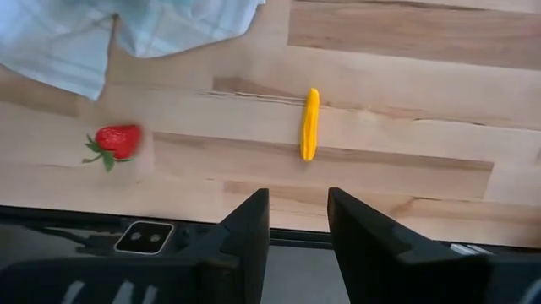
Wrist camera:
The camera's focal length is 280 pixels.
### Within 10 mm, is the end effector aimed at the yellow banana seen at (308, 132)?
No

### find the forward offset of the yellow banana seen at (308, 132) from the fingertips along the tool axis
14.6 cm

